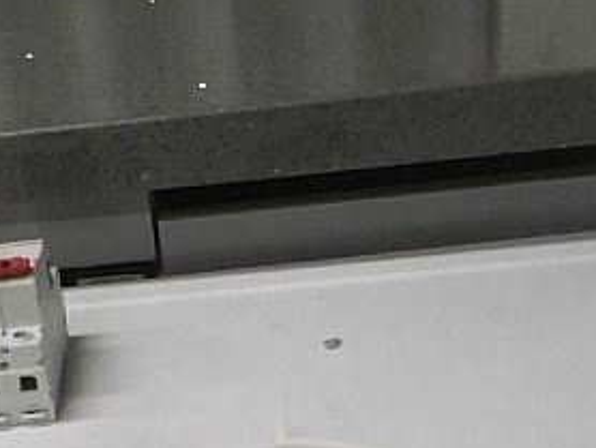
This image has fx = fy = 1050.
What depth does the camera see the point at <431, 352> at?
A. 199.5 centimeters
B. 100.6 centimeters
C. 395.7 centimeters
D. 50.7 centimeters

D. 50.7 centimeters

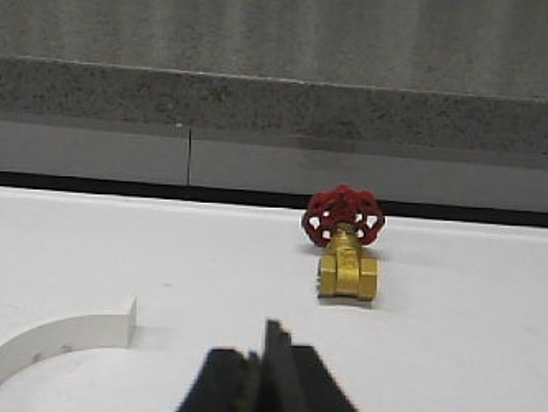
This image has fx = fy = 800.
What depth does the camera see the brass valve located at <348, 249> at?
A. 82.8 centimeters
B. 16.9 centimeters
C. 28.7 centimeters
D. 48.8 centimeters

D. 48.8 centimeters

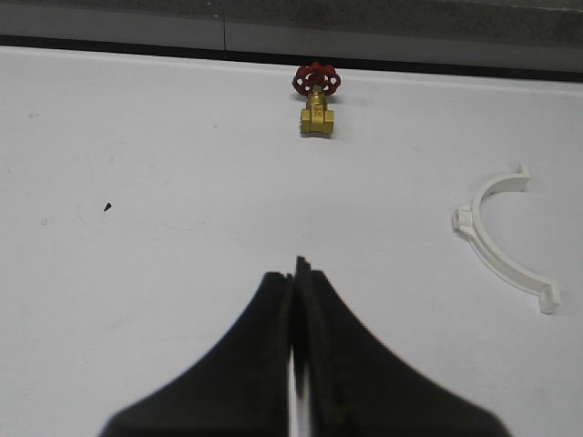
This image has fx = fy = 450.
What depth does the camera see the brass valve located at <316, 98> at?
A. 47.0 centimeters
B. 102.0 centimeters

A. 47.0 centimeters

